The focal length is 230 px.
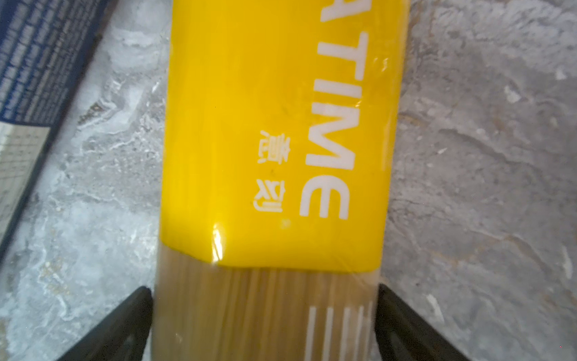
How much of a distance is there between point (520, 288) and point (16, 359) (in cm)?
22.4

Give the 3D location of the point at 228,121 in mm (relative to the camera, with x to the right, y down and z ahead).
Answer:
(-18, -17, 66)

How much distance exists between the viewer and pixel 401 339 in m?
0.085

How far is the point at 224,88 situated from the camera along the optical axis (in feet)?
0.214

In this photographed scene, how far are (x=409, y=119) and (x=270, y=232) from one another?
0.239 ft

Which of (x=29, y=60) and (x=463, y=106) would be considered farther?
(x=463, y=106)

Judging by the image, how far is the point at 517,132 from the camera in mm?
103

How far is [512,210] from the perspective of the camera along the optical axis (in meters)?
0.106

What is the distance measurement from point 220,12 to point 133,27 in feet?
0.167

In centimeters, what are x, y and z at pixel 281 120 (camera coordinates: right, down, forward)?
(-0.3, -1.7, 6.8)

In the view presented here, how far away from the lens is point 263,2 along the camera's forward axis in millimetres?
65

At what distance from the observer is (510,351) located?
11.2cm

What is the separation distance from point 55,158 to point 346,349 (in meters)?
0.133

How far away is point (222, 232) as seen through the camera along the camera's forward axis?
66 mm

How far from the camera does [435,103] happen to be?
0.325ft

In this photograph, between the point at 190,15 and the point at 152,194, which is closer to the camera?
the point at 190,15

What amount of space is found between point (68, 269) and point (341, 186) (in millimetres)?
121

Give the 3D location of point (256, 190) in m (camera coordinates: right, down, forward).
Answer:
(-0.010, 0.003, 0.067)

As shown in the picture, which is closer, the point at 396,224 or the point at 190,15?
the point at 190,15

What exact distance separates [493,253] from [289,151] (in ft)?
0.324

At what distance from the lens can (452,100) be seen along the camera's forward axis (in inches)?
3.92
